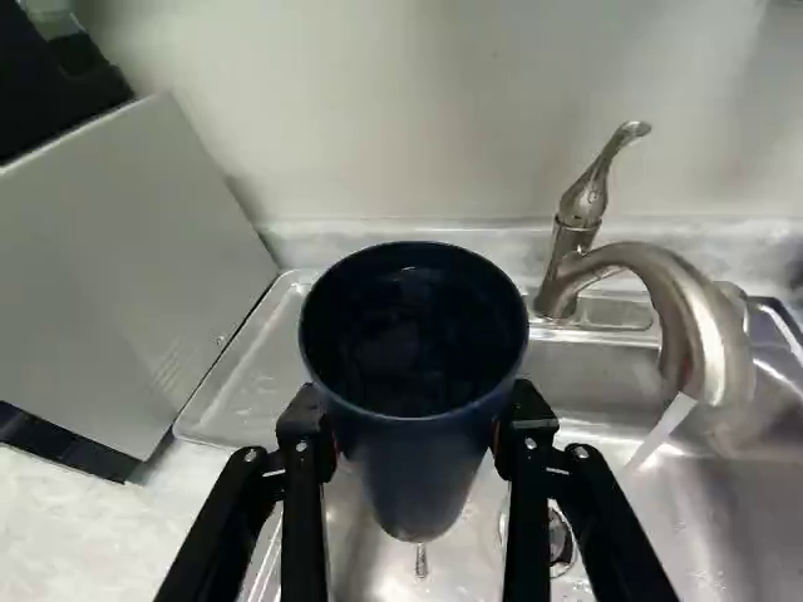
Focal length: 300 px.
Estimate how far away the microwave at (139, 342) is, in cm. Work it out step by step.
True size: about 45.1 cm
Opposite edges: (139, 99), (139, 477)
Size in the image = 477 - 99 = 378 px
Distance from the camera = focal length * true size / size in the image = 300 * 45.1 / 378 = 35.8 cm
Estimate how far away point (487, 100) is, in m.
0.359
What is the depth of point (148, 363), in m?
0.349
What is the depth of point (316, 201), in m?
0.512
